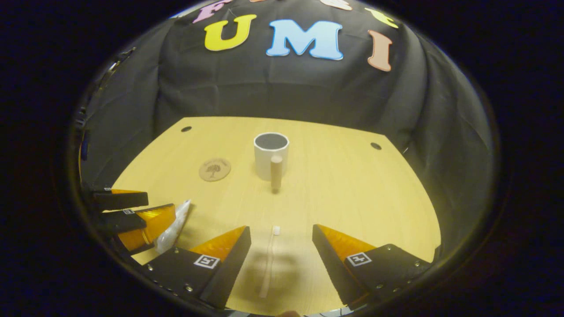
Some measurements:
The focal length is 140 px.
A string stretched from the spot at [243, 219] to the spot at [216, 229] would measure 6.0 centimeters.
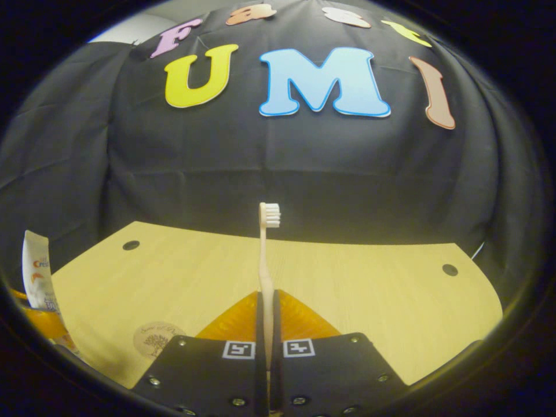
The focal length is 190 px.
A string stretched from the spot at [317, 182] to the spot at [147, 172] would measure 65.0 centimeters.
